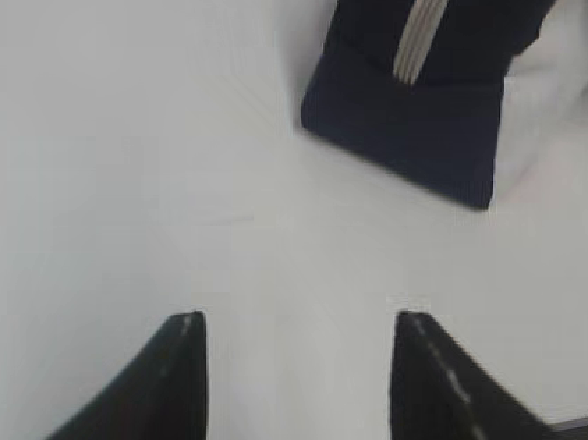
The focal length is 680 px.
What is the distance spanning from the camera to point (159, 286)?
401mm

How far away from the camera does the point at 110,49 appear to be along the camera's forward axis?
504 mm

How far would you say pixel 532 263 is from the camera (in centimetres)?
41.6

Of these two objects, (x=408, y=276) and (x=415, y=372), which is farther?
(x=408, y=276)

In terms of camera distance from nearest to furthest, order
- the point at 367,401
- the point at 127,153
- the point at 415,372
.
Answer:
1. the point at 415,372
2. the point at 367,401
3. the point at 127,153

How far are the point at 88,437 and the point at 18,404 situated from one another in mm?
314

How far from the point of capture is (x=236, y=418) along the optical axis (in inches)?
14.25

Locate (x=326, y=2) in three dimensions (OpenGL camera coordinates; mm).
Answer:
(26, 173, -537)

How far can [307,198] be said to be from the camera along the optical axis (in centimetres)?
43.7

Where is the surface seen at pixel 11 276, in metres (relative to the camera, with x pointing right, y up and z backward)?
(-0.165, -0.033, -0.402)

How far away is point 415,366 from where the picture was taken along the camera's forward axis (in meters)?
0.10

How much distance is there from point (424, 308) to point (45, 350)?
8.37 inches

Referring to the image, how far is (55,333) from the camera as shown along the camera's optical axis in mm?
384

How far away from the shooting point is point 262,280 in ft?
1.33

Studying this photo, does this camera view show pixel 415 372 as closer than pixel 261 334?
Yes

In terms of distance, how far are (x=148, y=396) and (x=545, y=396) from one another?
32.9cm

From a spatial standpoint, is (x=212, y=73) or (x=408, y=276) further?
(x=212, y=73)

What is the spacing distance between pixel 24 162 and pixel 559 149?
355 mm

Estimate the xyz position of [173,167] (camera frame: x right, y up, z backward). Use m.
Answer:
(-0.079, 0.034, -0.447)

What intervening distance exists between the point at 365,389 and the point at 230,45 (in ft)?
0.90

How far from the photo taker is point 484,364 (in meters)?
0.38

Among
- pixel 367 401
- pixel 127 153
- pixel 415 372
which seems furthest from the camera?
pixel 127 153

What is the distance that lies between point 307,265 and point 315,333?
0.04 meters
